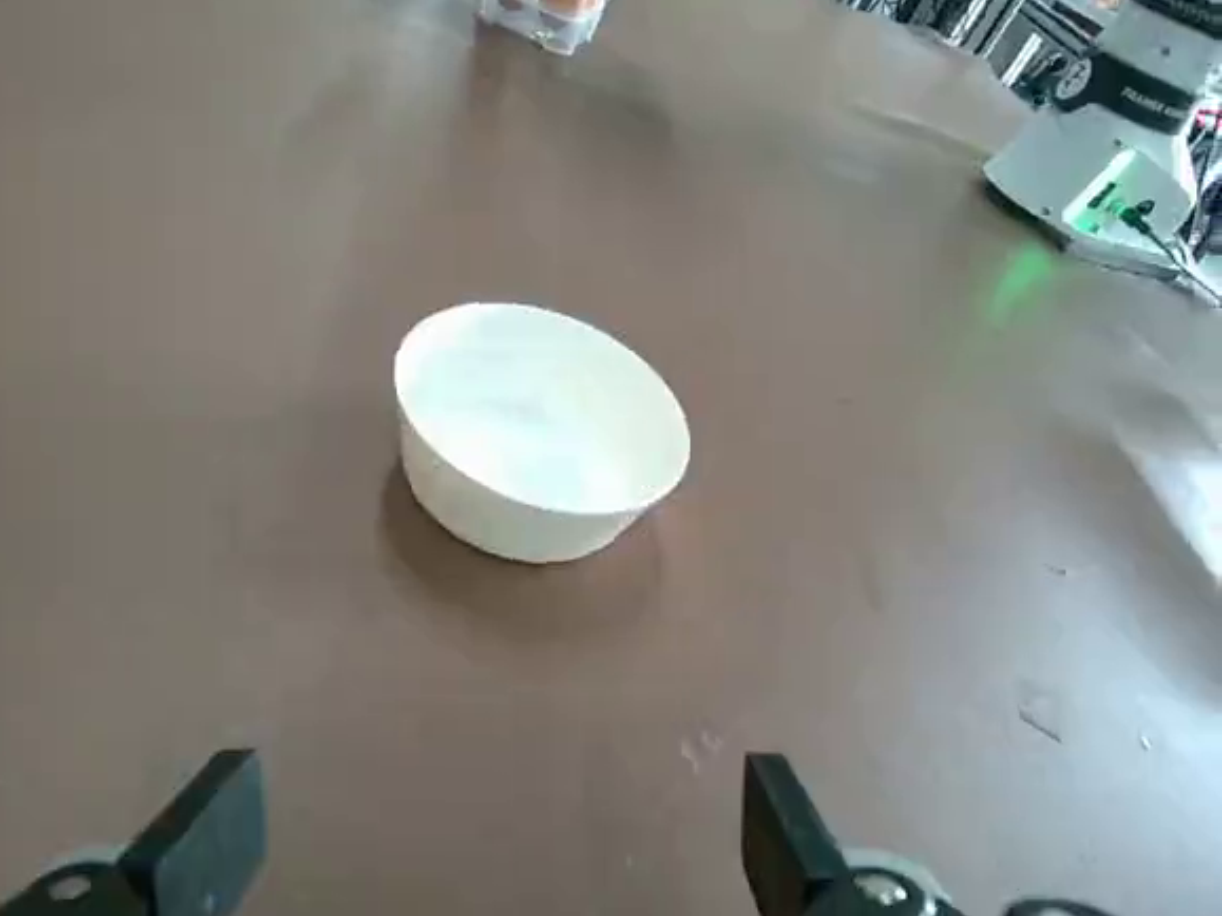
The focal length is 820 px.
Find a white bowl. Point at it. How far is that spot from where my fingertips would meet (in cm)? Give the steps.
Where the fingertips would meet: pixel (506, 762), depth: about 15.6 cm
White bowl: pixel (543, 437), depth: about 35.8 cm
Ahead = object depth - fingertip depth = 35.8 - 15.6 = 20.2 cm
Right of the fingertips: about 0.5 cm
Down from the fingertips: about -7.6 cm
Total distance = sqrt(ahead^2 + right^2 + down^2) = sqrt(20.2^2 + 0.5^2 + (-7.6)^2) = 21.6 cm
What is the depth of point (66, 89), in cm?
45.5
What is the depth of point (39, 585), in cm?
25.7
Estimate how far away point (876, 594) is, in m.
0.376
